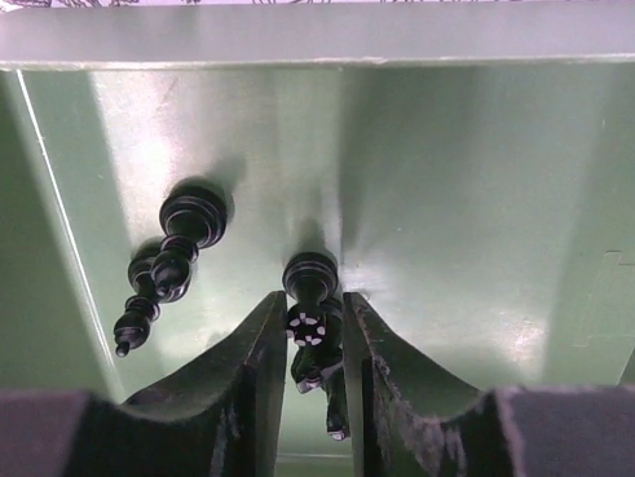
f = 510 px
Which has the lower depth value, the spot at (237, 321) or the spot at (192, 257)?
The spot at (192, 257).
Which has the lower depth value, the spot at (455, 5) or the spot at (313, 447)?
The spot at (455, 5).
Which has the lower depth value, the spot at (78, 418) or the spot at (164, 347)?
The spot at (78, 418).
